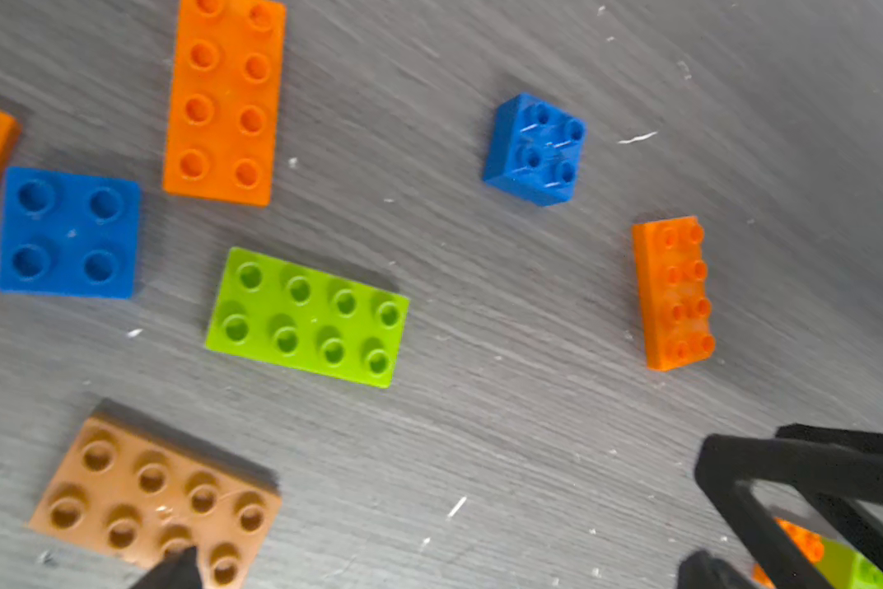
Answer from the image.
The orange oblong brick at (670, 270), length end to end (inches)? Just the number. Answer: 2.4
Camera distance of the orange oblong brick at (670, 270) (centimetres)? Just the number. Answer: 25.0
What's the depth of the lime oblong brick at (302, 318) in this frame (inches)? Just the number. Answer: 7.3
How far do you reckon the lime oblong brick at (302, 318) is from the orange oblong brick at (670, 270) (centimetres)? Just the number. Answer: 16.6
